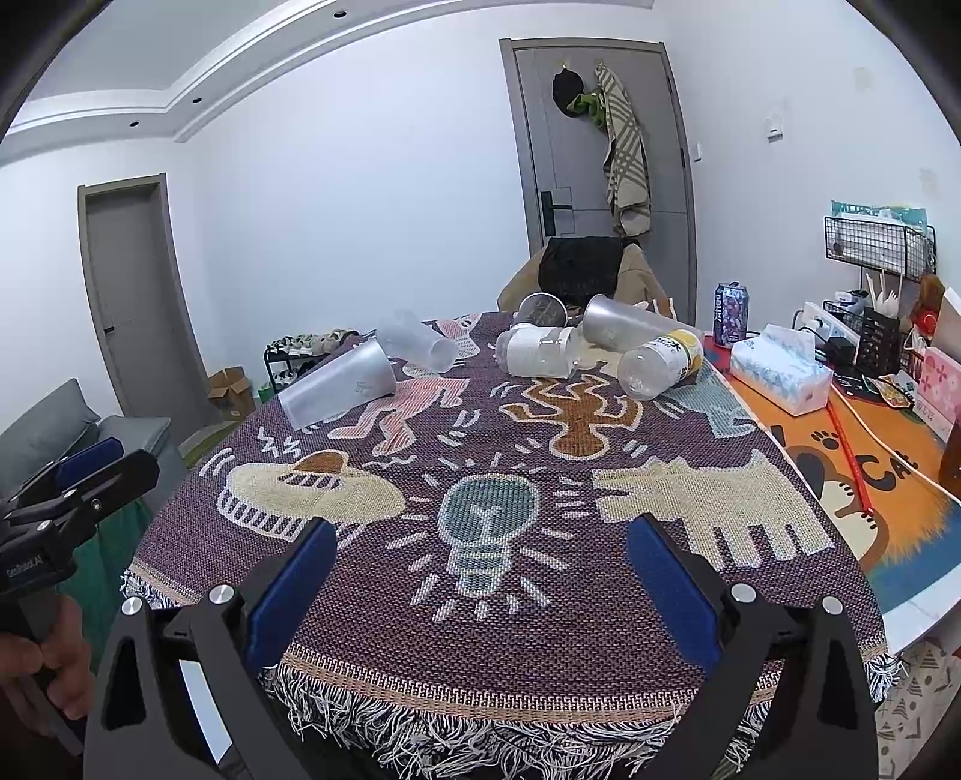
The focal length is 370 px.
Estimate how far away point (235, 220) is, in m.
1.816
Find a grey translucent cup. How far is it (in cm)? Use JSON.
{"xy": [624, 329], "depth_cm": 52.9}
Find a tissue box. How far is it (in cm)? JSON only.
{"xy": [781, 369], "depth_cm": 34.3}
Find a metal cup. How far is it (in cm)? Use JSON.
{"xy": [542, 309], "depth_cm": 57.6}
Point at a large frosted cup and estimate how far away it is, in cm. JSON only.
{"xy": [336, 383], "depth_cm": 46.1}
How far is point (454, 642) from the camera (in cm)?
18.5
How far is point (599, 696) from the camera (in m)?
0.141
